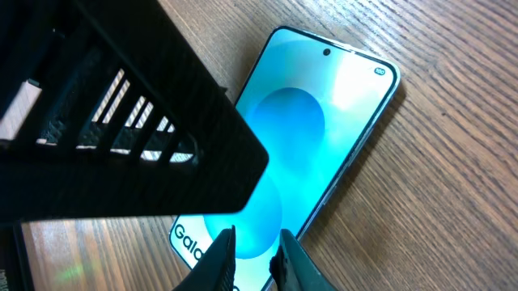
Report the horizontal and vertical correction that brings the gripper in line with the phone near (x=317, y=93). Reply in plain English.
Adjust 2.8 cm to the right and 4.2 cm up.

I need the approach-axis distance from the fingertips to the phone near (x=317, y=93). Reply in plain English.
Roughly 5.0 cm ahead of the tips.

